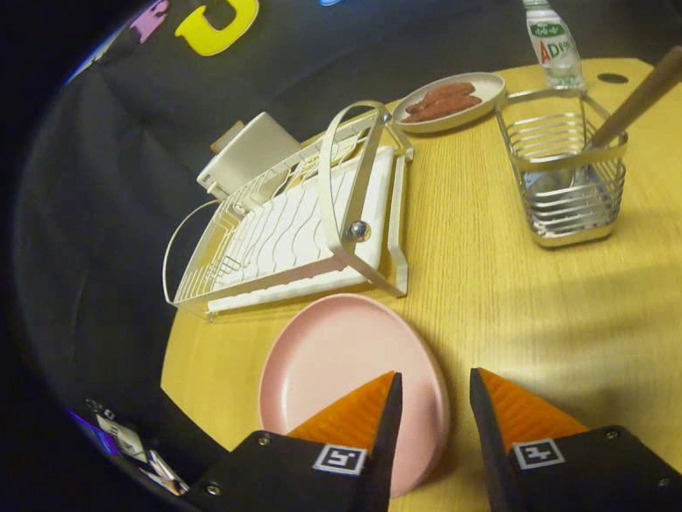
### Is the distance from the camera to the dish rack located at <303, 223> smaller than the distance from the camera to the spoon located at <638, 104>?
no

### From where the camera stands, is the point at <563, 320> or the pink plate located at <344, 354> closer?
the point at <563, 320>

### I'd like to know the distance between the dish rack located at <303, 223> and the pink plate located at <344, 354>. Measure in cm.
about 24.1 cm

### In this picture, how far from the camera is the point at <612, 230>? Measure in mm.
about 139 mm

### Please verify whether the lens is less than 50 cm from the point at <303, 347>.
yes

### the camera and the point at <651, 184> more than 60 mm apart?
yes

